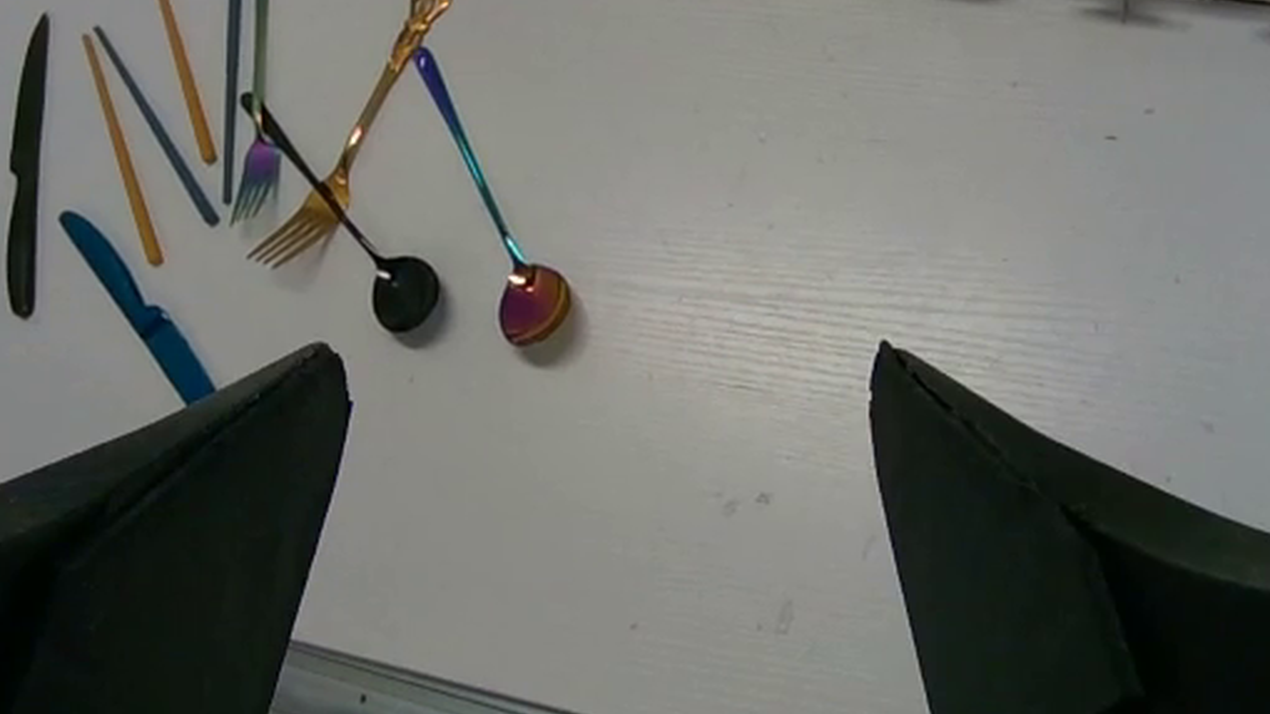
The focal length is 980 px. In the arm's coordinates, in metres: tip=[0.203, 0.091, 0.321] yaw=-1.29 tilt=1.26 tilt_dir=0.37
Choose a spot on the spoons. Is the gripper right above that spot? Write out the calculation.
Spoons: pixel (534, 302)
Going straight down, the gripper lands at: (807, 537)
Offset right in the picture ≈ -0.124 m
Offset up in the picture ≈ 0.111 m
Picture right, in the arm's axes = (cos(yaw), sin(yaw)) = (cos(-1.29), sin(-1.29)) = (0.277, -0.961)
Picture up, in the arm's axes = (-sin(yaw), cos(yaw)) = (0.961, 0.277)
Move = offset right × picture right + offset up × picture up = -0.124 × (0.277, -0.961) + 0.111 × (0.961, 0.277) = (0.072, 0.150) m
Target = tip + move = (0.203, 0.091) + (0.072, 0.150) = (0.275, 0.241) m
Length of the move = √(0.072² + 0.150²) = 0.166 m
Lined up (within 0.02 m)? 0.166 ≥ 0.02, so no
